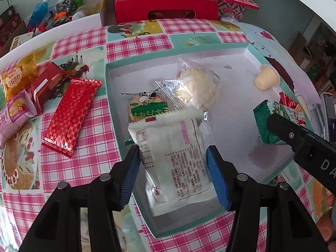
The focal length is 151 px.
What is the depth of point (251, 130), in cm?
20.1
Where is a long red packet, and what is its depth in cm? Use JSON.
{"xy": [72, 113], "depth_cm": 17.7}
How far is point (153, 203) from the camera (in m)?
0.099
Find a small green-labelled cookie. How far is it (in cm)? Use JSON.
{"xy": [147, 109], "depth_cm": 17.8}
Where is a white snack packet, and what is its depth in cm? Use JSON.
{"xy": [172, 162], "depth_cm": 9.8}
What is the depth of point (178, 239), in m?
0.126
